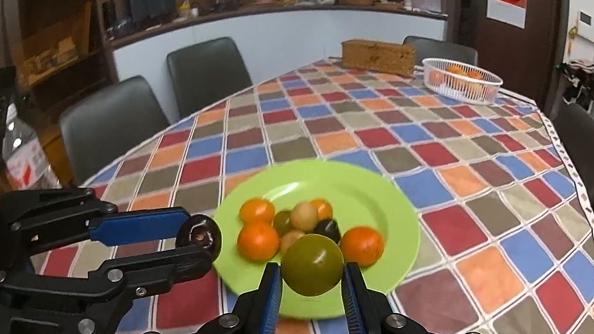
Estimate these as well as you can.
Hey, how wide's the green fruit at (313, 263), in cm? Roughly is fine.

3 cm

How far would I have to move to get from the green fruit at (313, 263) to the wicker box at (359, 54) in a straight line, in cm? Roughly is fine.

90 cm

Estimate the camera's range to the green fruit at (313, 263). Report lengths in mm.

114 mm

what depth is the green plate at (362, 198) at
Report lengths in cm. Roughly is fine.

32 cm

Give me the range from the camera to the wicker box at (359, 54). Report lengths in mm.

829 mm

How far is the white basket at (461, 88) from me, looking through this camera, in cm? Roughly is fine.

62 cm

